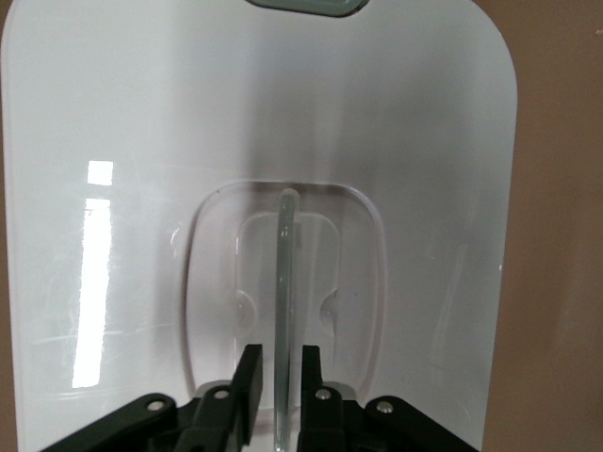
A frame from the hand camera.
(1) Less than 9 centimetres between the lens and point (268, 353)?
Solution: Nope.
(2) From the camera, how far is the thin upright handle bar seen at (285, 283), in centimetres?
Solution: About 18.1 centimetres from the camera.
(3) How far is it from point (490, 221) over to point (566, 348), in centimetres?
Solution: Around 24.7 centimetres.
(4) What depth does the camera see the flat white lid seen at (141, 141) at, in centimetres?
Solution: The flat white lid seen at (141, 141) sits about 17.5 centimetres away.
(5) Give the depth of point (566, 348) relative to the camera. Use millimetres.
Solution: Estimated at 379 millimetres.
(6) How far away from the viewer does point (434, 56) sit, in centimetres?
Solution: 26.3 centimetres from the camera.
